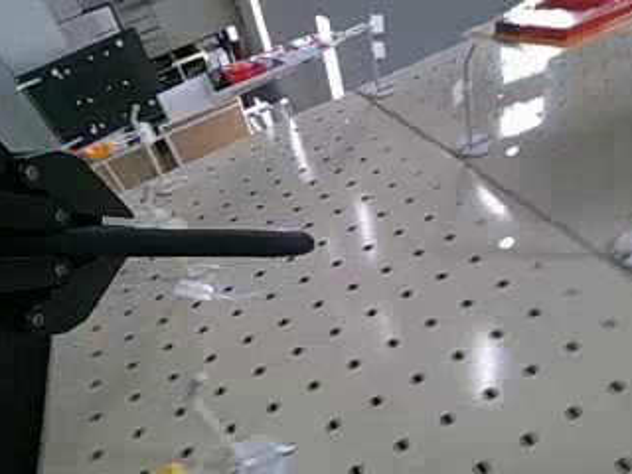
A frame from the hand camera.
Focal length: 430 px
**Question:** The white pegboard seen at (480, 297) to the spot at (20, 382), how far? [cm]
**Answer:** 36.9 centimetres

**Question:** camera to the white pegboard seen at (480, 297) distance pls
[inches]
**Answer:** Its depth is about 11.4 inches.

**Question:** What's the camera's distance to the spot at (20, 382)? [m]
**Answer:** I'd say 0.346 metres.

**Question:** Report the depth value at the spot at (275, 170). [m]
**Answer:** The camera is 0.467 metres from the spot at (275, 170).

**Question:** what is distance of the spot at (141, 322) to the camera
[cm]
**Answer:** Around 34.7 centimetres.

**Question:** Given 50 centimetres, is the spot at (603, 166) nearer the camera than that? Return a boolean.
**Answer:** true

